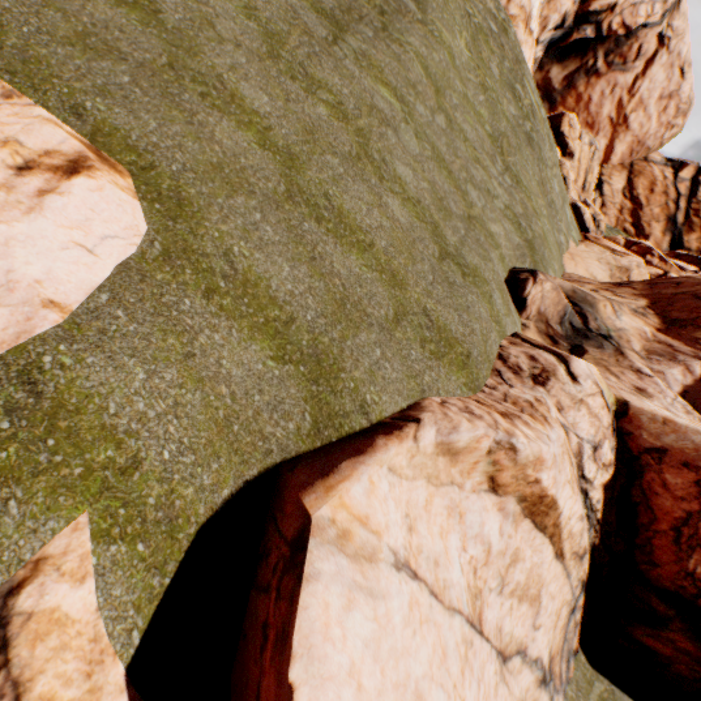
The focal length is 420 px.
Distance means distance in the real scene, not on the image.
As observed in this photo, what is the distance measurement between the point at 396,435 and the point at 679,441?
791 cm

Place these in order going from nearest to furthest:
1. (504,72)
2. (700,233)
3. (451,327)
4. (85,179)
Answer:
(85,179), (451,327), (504,72), (700,233)

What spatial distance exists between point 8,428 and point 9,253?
1.84 metres

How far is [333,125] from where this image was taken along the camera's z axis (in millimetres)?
9922

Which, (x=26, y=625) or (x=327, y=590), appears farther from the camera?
(x=327, y=590)

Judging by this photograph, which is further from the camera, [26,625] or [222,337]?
[222,337]

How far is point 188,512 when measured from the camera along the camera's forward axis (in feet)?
14.1

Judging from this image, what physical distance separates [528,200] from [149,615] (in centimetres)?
1848

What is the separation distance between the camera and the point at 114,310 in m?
4.65

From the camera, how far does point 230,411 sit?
512 cm

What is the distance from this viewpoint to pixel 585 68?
43.3 meters

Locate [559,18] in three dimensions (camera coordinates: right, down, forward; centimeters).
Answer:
(1748, -2795, 3722)

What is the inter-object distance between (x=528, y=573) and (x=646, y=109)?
187ft

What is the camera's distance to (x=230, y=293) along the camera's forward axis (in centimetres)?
587

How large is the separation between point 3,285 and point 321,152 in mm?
6831

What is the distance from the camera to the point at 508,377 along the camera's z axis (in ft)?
31.8

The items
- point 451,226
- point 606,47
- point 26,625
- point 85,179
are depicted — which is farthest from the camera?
point 606,47

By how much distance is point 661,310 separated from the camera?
16.0 m

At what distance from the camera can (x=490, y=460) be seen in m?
6.89

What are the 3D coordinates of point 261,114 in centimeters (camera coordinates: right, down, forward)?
(-180, -471, 840)

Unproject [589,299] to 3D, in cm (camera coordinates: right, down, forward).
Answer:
(783, -166, 1432)

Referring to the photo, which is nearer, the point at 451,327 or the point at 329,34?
the point at 451,327

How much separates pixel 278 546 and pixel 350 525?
80 centimetres
